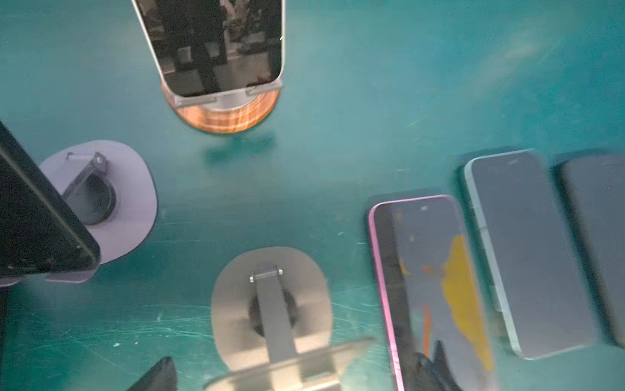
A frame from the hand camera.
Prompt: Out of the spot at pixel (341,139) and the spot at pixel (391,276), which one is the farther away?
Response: the spot at pixel (341,139)

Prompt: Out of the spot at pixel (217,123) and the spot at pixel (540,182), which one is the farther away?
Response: the spot at pixel (540,182)

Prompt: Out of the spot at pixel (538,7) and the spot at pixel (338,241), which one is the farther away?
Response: the spot at pixel (538,7)

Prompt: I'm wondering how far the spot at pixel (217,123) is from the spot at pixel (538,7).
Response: 337 mm

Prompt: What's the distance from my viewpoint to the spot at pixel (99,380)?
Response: 135 mm

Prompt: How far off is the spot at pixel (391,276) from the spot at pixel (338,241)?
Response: 44 mm

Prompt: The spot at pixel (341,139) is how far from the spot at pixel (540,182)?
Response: 171 mm

